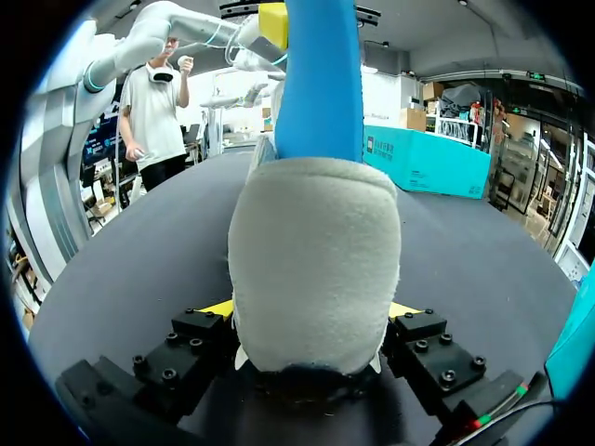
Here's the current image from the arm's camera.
Estimate how far from the lens the surface at (210, 101) is. Report lengths in m. Answer in JSON. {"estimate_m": 1.40}
Estimate the distance between the camera and the surface at (178, 186). Report lengths in m. Answer in JSON. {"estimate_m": 0.42}
Looking at this photo, what's the depth of the surface at (446, 108) in m? Answer in JSON. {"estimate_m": 2.44}
The surface at (399, 279) and the surface at (457, 119): which of them is farther from the lens? Answer in JSON. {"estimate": "surface at (457, 119)"}
Looking at this photo, would you say the surface at (380, 71) is nearer to the camera than the surface at (199, 255)? Answer in JSON. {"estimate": false}
how far the surface at (446, 108) from the surface at (210, 101)
Report lengths in m. Answer in JSON. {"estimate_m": 3.78}
